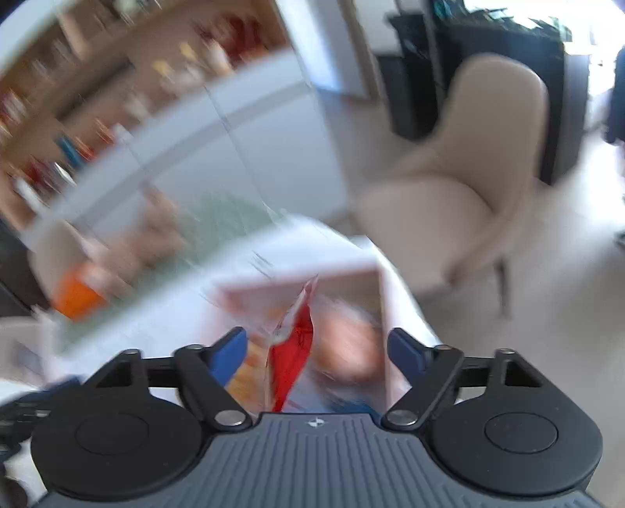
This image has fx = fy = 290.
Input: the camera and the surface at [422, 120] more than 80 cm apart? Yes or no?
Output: yes
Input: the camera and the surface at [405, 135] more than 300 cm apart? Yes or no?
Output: no
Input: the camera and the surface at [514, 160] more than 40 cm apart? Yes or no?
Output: yes
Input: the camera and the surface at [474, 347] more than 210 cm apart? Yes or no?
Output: no
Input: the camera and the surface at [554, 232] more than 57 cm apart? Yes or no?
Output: yes
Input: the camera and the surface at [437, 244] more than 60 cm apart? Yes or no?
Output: yes
